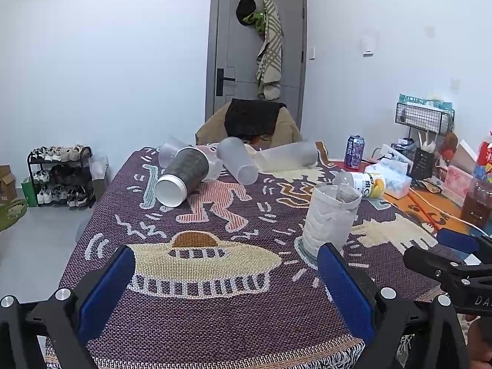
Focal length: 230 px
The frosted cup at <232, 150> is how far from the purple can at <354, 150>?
Somewhere around 446 mm.
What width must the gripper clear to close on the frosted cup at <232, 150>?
Around 69 mm, I'd say.
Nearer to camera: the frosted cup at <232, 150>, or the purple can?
The frosted cup, I think.
